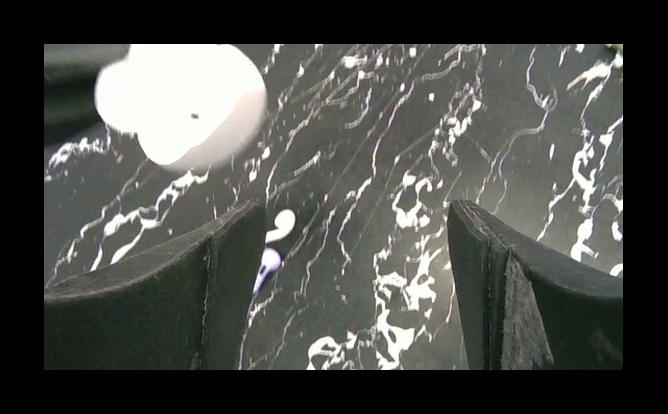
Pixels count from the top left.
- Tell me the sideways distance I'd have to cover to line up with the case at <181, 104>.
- It comes to 2.4 in left.
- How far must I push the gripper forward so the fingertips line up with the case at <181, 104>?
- Approx. 0.9 in.
